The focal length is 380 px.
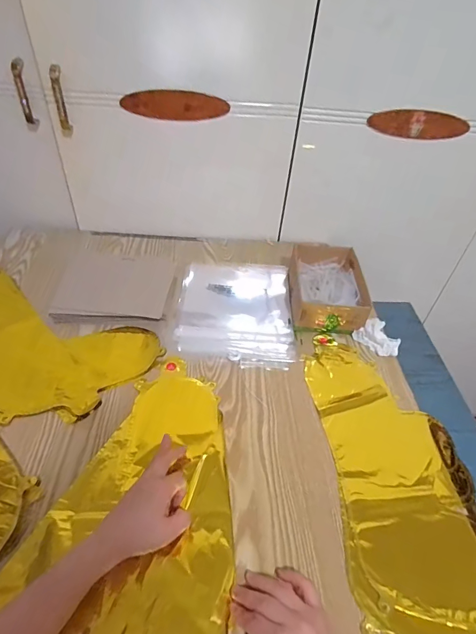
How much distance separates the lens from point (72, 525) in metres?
0.437

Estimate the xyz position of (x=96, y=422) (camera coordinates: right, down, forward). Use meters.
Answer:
(-0.198, 0.147, 0.531)

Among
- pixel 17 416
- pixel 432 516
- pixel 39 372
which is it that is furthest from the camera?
pixel 39 372

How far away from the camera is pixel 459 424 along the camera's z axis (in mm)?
596

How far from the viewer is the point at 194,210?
104.7 cm

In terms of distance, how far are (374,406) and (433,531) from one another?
179 millimetres

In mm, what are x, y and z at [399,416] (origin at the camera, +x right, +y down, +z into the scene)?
(246, 151, 579)

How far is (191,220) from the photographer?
1.058 metres

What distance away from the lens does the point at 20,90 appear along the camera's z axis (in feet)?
2.284

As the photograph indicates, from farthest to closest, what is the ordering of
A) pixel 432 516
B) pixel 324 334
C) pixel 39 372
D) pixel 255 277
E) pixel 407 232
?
pixel 407 232 > pixel 255 277 > pixel 324 334 > pixel 39 372 > pixel 432 516

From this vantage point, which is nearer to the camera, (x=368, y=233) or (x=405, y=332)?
(x=405, y=332)

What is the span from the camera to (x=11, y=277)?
2.373 feet

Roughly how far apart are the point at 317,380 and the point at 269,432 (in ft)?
0.412

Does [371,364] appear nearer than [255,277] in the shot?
Yes

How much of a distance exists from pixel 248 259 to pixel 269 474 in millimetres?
481

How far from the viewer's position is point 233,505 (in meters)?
0.467

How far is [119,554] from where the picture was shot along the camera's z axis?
37.6 centimetres

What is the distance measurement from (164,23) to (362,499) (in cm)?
100.6

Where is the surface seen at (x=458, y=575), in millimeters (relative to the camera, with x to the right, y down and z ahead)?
(249, 292, 430)

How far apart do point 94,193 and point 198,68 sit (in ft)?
1.265

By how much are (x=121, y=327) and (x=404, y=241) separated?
0.732 metres

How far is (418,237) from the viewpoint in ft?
3.132

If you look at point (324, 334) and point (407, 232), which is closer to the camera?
point (324, 334)
